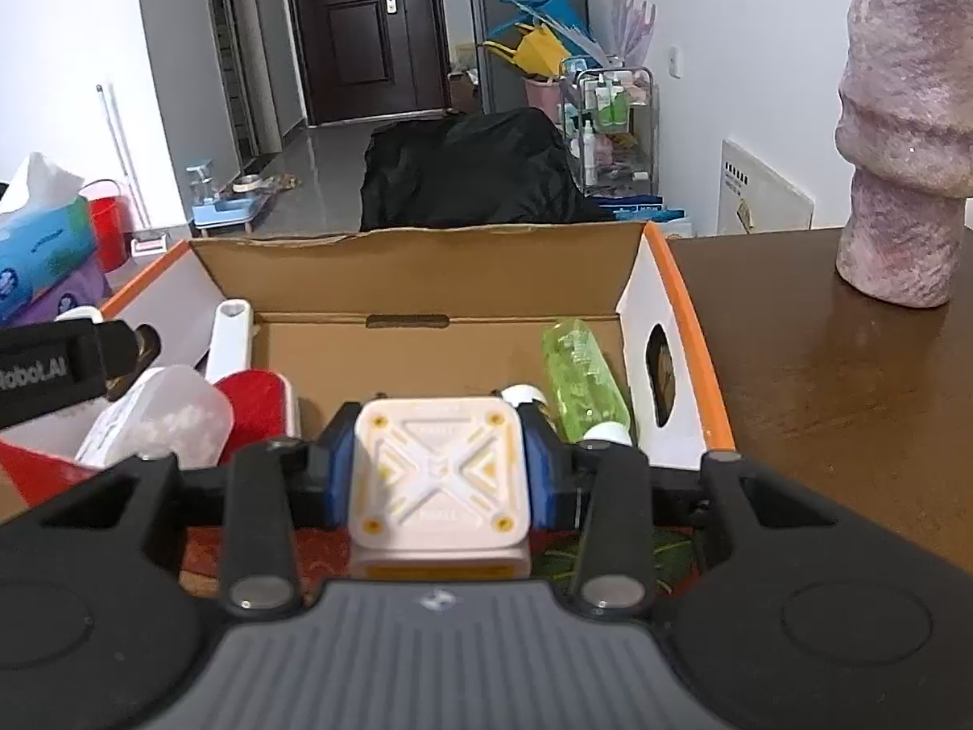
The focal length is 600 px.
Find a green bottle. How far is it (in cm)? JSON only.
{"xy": [579, 375], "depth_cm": 30.0}
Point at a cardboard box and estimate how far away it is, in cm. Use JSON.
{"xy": [438, 270], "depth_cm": 40.2}
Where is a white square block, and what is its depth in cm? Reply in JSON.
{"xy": [442, 471], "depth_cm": 11.2}
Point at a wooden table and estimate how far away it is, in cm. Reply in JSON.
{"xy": [881, 419], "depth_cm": 26.6}
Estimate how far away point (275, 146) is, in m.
3.921
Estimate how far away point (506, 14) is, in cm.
268.0
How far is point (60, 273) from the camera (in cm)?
40.2
